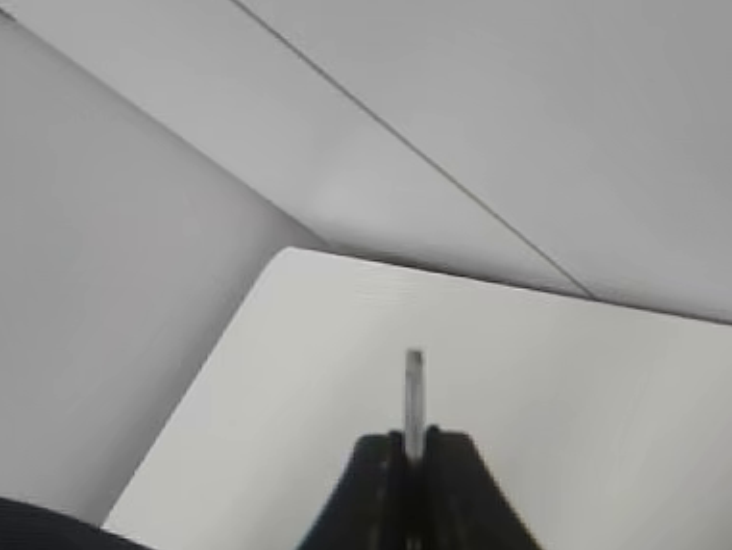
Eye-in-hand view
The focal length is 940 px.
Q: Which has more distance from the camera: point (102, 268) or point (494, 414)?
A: point (102, 268)
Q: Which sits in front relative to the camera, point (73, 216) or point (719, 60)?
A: point (719, 60)
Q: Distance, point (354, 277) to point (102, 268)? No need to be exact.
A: about 24 cm
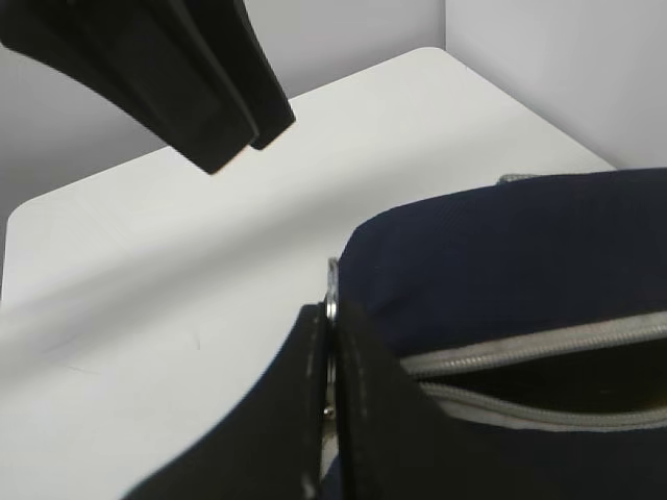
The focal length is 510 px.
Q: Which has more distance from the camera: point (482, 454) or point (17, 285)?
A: point (17, 285)
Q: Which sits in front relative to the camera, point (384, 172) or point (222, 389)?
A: point (222, 389)
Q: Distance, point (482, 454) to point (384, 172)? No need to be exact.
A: about 53 cm
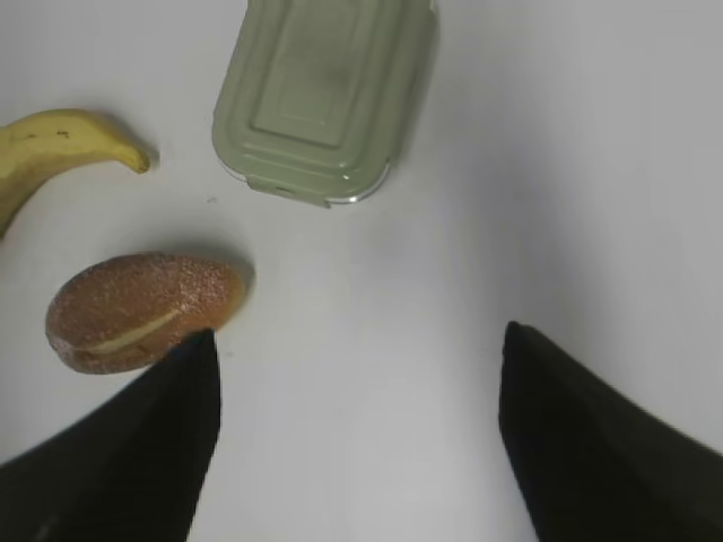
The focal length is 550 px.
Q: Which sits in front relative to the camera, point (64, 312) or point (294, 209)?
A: point (64, 312)
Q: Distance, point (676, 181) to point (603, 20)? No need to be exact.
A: about 11 cm
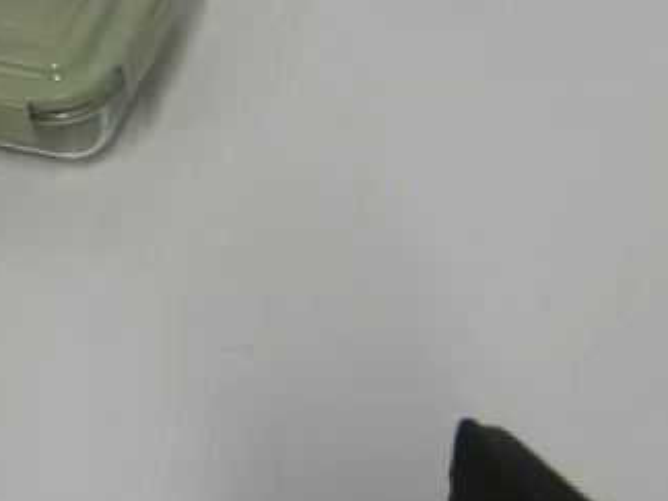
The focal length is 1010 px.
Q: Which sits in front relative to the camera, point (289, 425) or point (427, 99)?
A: point (289, 425)
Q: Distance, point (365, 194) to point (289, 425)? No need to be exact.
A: about 12 cm
